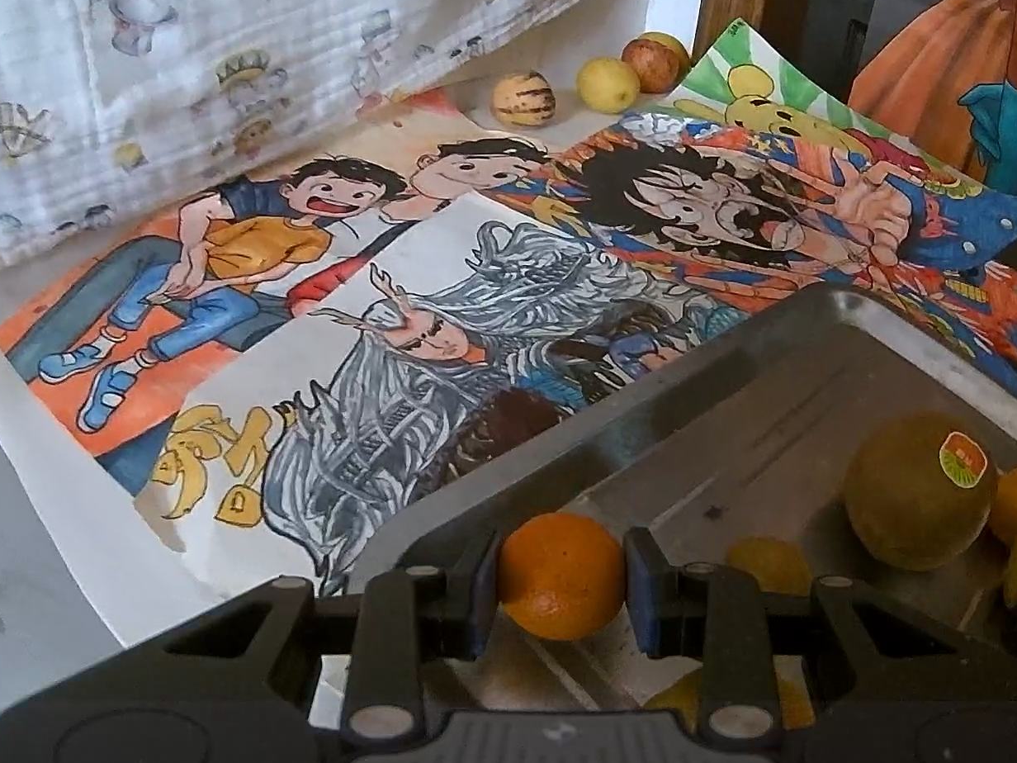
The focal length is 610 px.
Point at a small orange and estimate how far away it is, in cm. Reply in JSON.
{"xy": [558, 566], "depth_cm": 13.7}
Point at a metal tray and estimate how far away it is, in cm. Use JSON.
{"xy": [737, 439], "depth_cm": 23.4}
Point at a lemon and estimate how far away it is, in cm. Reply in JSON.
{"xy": [608, 85], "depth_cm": 50.2}
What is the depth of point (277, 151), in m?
0.337
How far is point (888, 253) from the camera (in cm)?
38.8
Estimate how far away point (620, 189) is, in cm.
40.2
